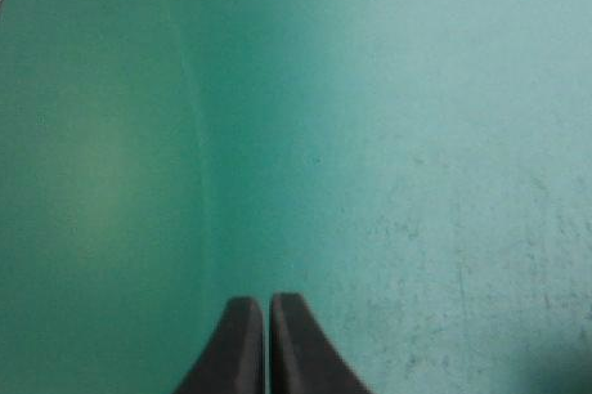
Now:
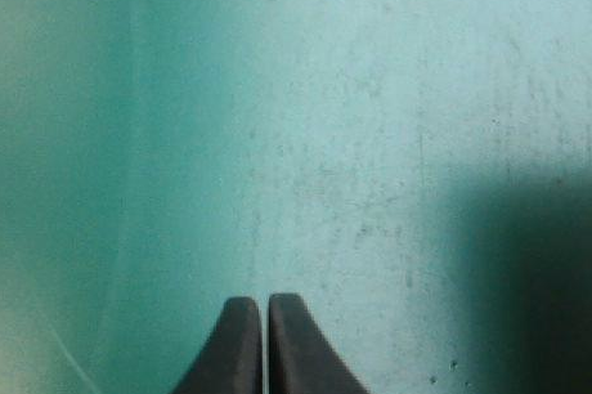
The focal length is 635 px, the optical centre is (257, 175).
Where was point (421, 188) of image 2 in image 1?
[464, 319]
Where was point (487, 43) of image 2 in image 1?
[513, 185]
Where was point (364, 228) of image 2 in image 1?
[413, 359]
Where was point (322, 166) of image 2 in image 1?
[369, 302]
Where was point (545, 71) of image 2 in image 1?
[571, 207]
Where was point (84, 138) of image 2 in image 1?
[163, 286]
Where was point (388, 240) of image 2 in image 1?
[436, 369]
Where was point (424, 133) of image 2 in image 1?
[462, 268]
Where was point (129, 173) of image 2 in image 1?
[200, 314]
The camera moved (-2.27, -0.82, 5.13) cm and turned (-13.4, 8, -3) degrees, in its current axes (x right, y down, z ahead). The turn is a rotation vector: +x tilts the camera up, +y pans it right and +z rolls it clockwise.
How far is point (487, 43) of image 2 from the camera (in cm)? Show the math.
Same point in image 1: (513, 185)
Lens distortion: small
Corrected for the turn = (513, 185) rotated by (13.4, -8, 3) degrees = (422, 48)
Shift in x = 422 - 487 = -65 px
Pixels from centre = 422 - 257 = 165 px
Depth = (focal length * move right - pixels from centre * move ahead) / shift = (635 * (-2.27) - 165 * 5.13) / (-65) = (-1441.45 - 846.45) / (-65) = -2287.9 / (-65) = 35.2 cm
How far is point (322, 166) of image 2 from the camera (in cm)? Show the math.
Same point in image 1: (369, 302)
Lens distortion: small
Corrected for the turn = (369, 302) rotated by (13.4, -8, 3) degrees = (275, 154)
Shift in x = 275 - 322 = -47 px
Pixels from centre = 275 - 257 = 18 px
Depth = (focal length * move right - pixels from centre * move ahead) / shift = (635 * (-2.27) - 18 * 5.13) / (-47) = (-1441.45 - 92.34) / (-47) = -1533.79 / (-47) = 32.6 cm
